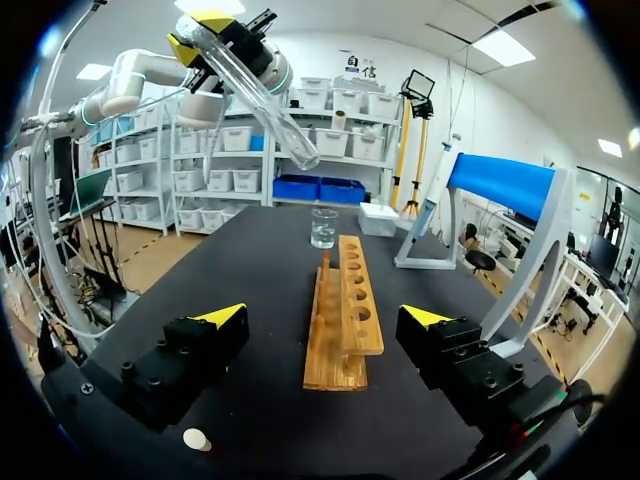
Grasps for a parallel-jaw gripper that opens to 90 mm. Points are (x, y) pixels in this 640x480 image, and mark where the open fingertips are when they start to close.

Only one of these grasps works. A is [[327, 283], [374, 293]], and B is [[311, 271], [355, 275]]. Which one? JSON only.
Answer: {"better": "A", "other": "finger_hits_object"}

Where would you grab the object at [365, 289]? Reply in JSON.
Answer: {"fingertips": [[321, 291], [375, 283]]}

